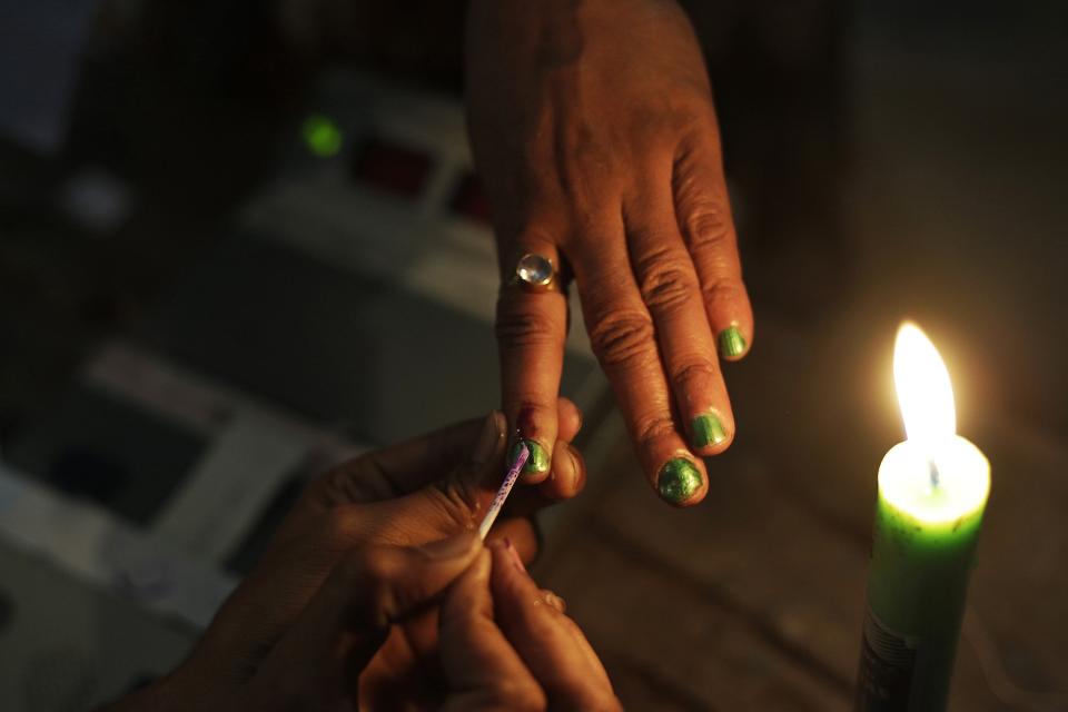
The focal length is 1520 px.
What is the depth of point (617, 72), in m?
0.51
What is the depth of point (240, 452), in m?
0.55
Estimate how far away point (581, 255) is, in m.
0.49
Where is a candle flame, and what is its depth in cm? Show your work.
Position in the image: (922, 389)
Edge pixels: (907, 322), (936, 450)
Span in pixels = √((936 - 907)² + (450 - 322)²) = 131 px
True span ≈ 3.2 cm
Distance = focal length · true span / span in pixels = 1520 · 3.2 / 131 = 37.1 cm
